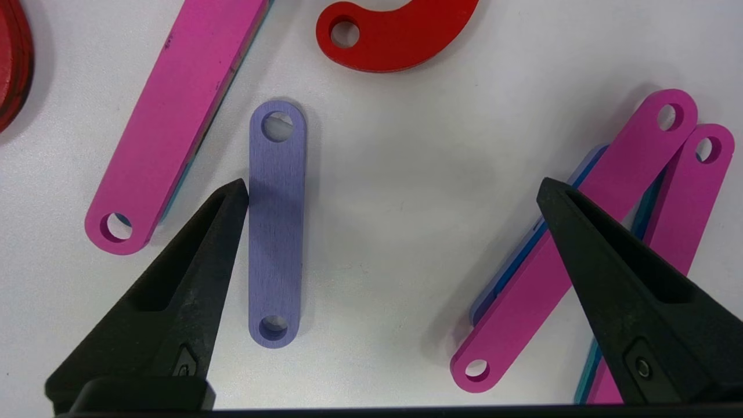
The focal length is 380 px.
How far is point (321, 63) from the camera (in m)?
0.126
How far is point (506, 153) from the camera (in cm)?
13.8
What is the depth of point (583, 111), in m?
0.137
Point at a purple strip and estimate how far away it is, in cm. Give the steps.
Pixel: (277, 223)
Opposite edges: (274, 348), (278, 100)
Span in the image = √((278 - 274)² + (348 - 100)²) = 248 px
Physical span ≈ 8.8 cm
Depth = focal length · physical span / span in the image = 380 · 8.8 / 248 = 13.5 cm
